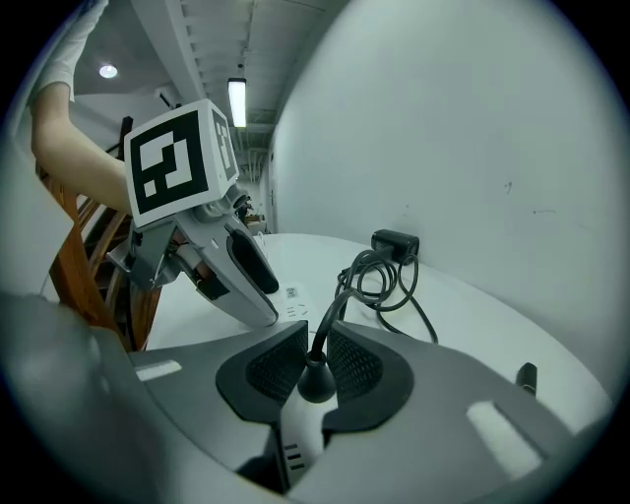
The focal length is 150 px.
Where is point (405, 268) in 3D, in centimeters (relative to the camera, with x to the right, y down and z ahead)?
(21.3, 4.8, 32.6)

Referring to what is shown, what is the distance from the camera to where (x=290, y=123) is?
1.306 metres

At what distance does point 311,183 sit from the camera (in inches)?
38.75

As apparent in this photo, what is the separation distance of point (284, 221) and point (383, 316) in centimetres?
191.9

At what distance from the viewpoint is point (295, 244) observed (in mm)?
513

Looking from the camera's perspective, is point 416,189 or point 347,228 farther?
point 347,228

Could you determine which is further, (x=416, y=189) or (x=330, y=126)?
(x=330, y=126)

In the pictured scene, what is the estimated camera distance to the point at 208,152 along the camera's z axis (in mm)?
65

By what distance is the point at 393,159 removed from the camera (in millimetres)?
382

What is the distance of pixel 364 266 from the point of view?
11.51 inches

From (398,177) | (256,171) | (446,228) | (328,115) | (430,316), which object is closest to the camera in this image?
(430,316)

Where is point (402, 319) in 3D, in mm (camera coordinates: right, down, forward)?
(120, 100, 180)

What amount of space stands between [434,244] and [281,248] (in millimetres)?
436

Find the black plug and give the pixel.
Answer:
(316, 379)

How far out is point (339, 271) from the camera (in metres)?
0.320

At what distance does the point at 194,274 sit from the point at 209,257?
0.089 ft

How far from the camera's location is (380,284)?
264 millimetres

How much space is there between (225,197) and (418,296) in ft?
1.021
